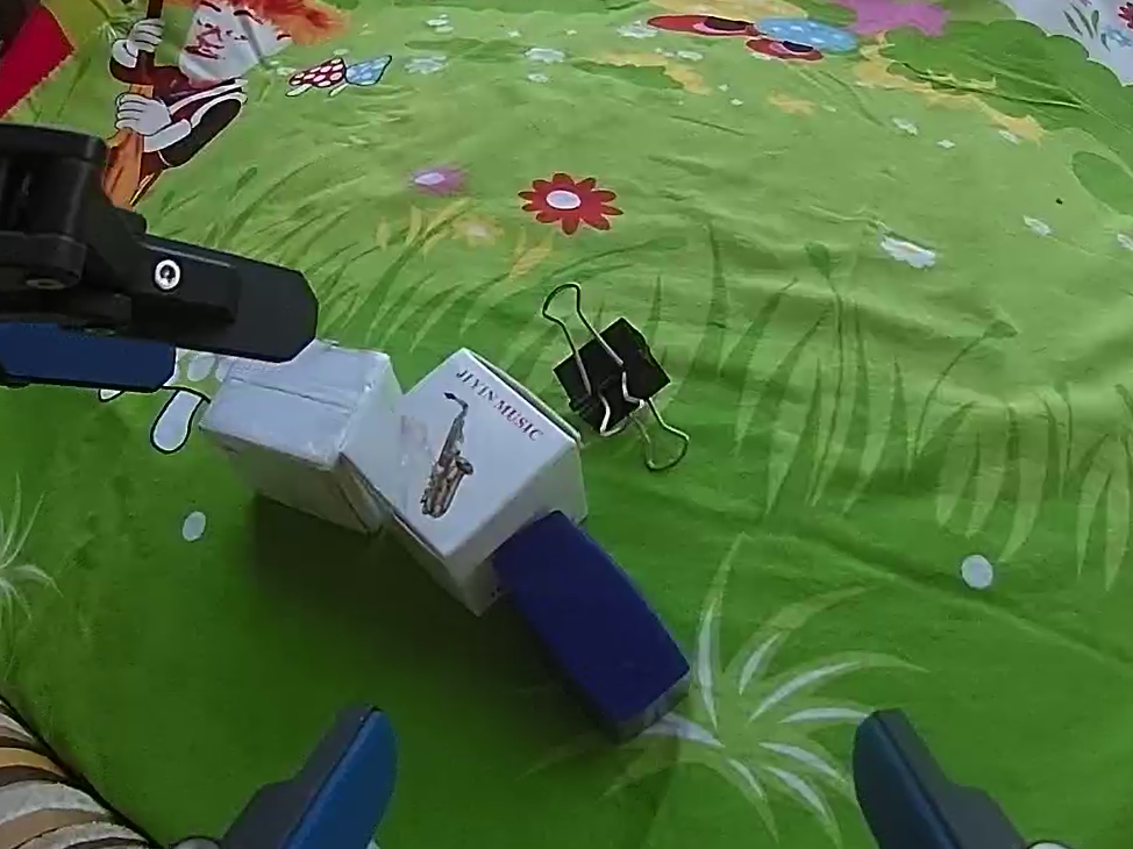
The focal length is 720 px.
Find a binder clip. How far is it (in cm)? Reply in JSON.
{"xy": [612, 380], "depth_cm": 19.0}
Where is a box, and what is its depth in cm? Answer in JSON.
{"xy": [301, 422], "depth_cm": 16.0}
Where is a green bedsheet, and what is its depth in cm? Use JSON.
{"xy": [883, 149], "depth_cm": 26.6}
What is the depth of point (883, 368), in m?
0.212
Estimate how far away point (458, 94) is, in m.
0.288
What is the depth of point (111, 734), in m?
0.165
